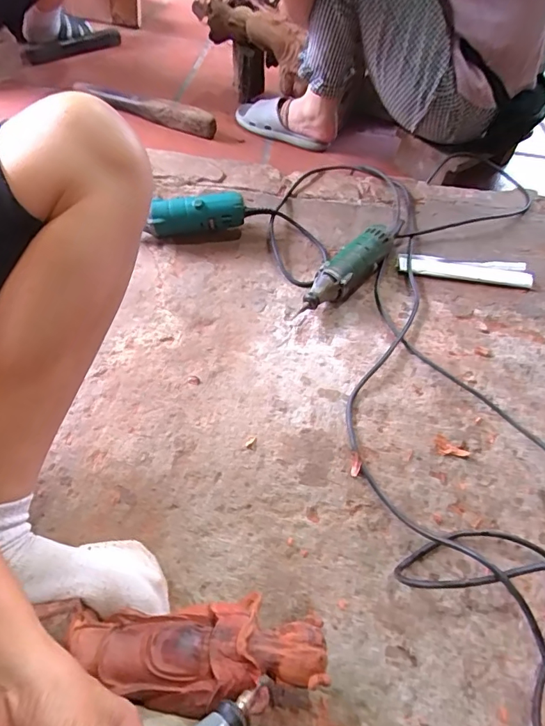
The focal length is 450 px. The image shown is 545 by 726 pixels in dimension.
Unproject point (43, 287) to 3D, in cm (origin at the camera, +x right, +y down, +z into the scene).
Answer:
(-17.6, -5.8, 34.2)

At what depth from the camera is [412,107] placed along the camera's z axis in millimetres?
893

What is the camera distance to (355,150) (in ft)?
3.531

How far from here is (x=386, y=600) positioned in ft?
1.408

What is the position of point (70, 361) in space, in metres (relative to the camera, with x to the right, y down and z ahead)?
(-0.170, -0.001, 0.375)

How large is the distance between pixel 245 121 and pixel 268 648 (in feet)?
3.649

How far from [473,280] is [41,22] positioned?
51.54 inches

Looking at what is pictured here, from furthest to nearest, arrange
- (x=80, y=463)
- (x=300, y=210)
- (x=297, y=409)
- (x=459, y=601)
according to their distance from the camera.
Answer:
(x=300, y=210)
(x=297, y=409)
(x=80, y=463)
(x=459, y=601)

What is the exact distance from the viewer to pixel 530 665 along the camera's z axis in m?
0.399

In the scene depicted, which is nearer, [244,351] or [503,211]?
[244,351]

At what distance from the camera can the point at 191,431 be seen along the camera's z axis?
1.754 feet

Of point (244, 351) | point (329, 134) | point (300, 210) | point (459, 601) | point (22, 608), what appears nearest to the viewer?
point (22, 608)

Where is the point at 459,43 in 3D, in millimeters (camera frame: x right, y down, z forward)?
(313, -535, 746)

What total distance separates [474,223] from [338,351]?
36.4 cm

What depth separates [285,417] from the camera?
0.549 meters

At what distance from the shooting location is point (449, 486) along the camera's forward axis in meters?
0.505

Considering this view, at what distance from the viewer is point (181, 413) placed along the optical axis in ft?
1.798

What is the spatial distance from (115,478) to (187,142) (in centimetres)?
87.9

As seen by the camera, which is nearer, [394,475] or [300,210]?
[394,475]

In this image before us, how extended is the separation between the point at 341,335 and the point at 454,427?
0.629ft

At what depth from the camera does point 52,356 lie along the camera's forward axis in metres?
0.363

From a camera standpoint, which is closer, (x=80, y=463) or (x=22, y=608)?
(x=22, y=608)

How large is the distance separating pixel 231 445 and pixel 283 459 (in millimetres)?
63
